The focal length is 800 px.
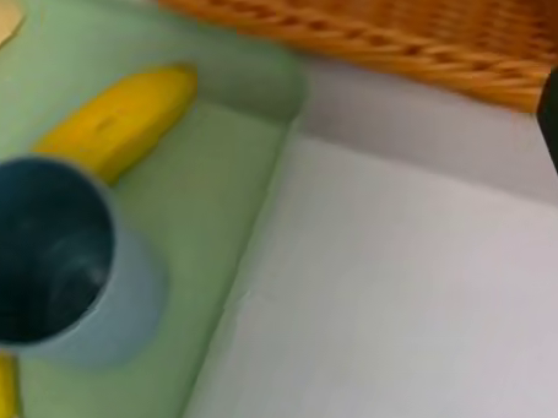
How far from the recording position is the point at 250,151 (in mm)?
392

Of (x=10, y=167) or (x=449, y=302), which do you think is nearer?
(x=10, y=167)

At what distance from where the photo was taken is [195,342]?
36.8 cm

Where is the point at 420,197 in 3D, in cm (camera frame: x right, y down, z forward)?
(6.4, -0.6, 38.4)

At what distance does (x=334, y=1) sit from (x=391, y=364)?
0.179m

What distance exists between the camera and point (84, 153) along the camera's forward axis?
14.20 inches

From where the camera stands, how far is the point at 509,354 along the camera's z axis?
14.26 inches

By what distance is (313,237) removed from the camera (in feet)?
1.251

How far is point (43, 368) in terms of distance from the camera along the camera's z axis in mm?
368

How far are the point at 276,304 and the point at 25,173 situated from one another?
0.136m

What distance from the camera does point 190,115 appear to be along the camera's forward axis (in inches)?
15.74

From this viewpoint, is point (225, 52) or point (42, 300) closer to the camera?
point (42, 300)

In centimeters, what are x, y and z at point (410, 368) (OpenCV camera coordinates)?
(5.5, 6.8, 36.3)

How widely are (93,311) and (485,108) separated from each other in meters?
0.220

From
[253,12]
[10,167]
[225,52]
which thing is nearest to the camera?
[10,167]

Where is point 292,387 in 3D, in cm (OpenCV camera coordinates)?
(0.4, 7.8, 36.3)

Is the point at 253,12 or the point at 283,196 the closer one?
the point at 253,12

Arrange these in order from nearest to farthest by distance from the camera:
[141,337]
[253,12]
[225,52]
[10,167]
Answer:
[10,167], [253,12], [141,337], [225,52]

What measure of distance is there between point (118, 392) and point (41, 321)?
48 millimetres

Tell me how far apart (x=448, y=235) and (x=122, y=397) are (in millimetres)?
165

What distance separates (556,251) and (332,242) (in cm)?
9.6

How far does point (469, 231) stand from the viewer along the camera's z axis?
37.8cm

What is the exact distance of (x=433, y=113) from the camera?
39.5cm
